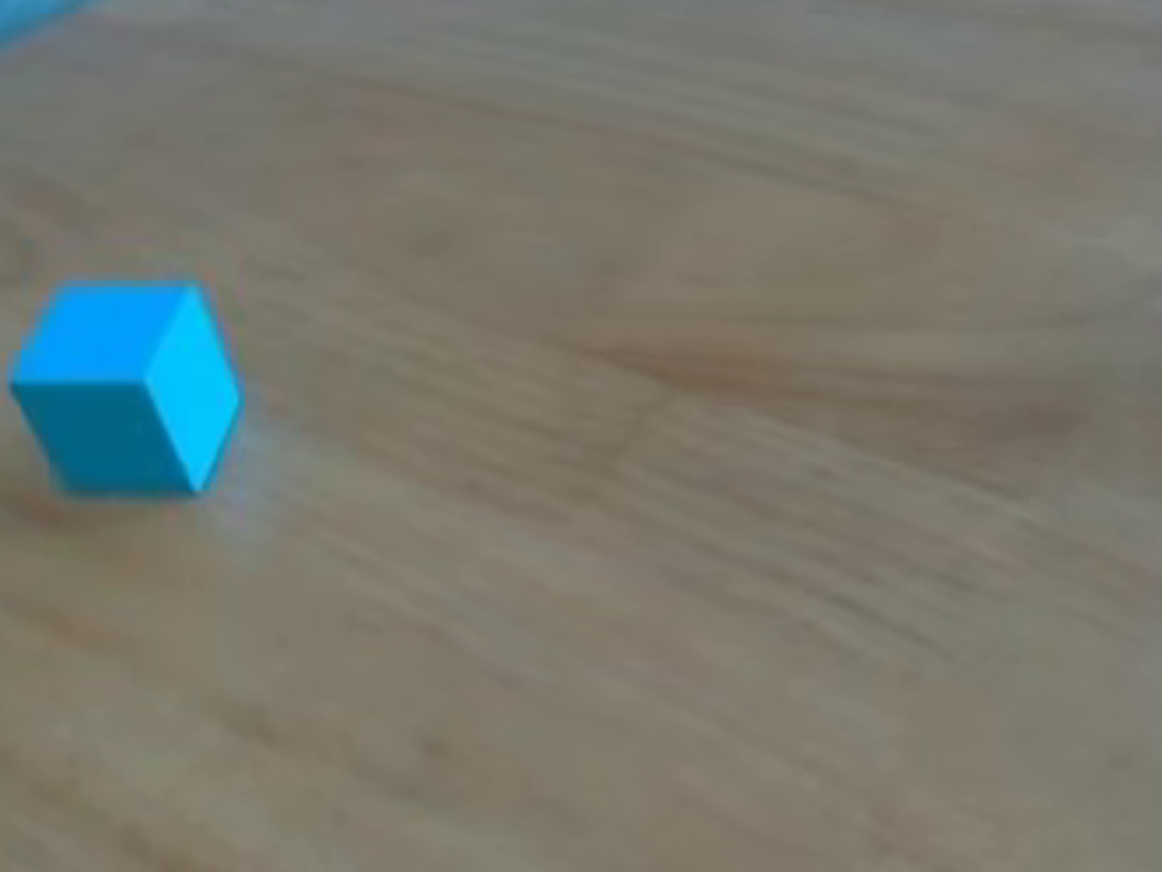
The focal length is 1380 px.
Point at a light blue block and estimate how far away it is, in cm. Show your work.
Pixel: (127, 386)
Edge pixels: (12, 390), (239, 390)
Size in the image = 239 - 12 = 227 px
Real size ≈ 4.6 cm
Depth = focal length × real size / size in the image = 1380 × 4.6 / 227 = 28.0 cm
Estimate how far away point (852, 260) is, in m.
0.30
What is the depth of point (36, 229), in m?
0.35
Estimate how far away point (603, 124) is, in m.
0.35
